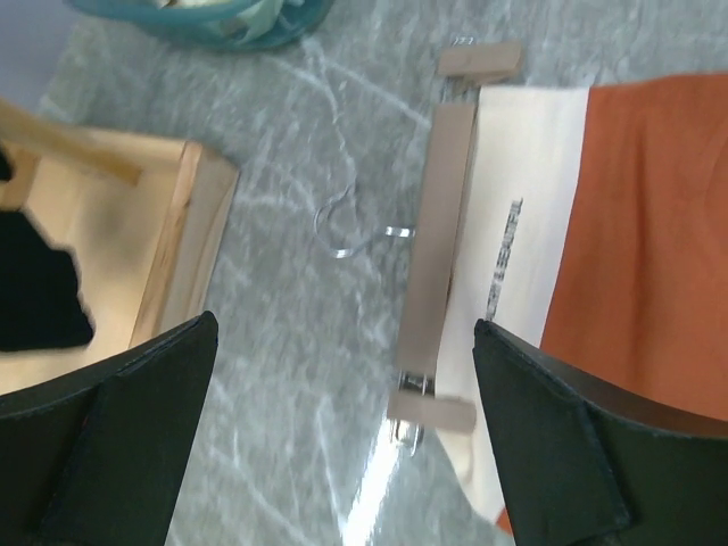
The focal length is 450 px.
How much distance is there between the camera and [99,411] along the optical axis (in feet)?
0.274

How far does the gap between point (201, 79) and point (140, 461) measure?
1.264 ft

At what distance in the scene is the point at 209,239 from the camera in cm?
35.3

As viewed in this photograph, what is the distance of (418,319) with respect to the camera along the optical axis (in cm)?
30.4

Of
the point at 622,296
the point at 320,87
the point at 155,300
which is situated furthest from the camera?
the point at 320,87

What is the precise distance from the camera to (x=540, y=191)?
0.306m

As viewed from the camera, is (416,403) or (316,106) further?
(316,106)

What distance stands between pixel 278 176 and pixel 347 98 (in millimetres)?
85

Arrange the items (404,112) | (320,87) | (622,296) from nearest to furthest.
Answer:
(622,296) < (404,112) < (320,87)

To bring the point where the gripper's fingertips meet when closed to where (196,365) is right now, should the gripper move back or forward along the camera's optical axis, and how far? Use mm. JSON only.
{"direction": "back", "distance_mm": 19}

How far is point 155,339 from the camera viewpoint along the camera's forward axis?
0.394 feet

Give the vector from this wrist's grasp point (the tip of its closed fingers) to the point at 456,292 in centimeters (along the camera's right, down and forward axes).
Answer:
(7.2, -0.6, 16.3)

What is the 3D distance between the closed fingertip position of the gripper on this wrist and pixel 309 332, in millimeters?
191

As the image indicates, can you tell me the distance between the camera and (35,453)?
0.223 feet

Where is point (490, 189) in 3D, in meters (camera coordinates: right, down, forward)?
(0.091, -0.062, 0.317)

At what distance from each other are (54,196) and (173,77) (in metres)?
0.159

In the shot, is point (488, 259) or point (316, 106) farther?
point (316, 106)

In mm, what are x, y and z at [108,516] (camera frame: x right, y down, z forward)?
(-50, 48, 87)

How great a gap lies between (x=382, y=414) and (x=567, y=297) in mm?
147

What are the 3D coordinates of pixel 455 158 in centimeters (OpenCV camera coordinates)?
(6.4, -8.1, 30.7)

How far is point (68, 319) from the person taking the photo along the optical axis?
26.6 cm

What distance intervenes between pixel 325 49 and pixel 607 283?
0.936ft

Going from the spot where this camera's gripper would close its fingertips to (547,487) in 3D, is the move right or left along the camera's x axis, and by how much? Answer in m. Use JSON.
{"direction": "right", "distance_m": 0.044}

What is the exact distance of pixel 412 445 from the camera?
0.304 meters

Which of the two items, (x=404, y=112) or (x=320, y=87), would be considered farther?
(x=320, y=87)

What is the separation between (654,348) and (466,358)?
0.114 meters

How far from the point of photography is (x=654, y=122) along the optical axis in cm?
29.0
